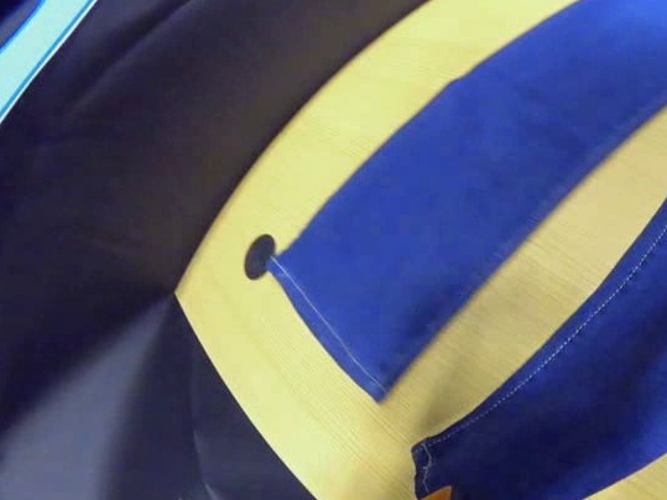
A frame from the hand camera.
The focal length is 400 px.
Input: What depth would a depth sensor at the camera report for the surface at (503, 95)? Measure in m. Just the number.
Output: 0.254
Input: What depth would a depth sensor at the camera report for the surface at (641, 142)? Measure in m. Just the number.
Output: 0.179
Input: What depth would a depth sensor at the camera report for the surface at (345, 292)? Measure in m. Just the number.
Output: 0.274
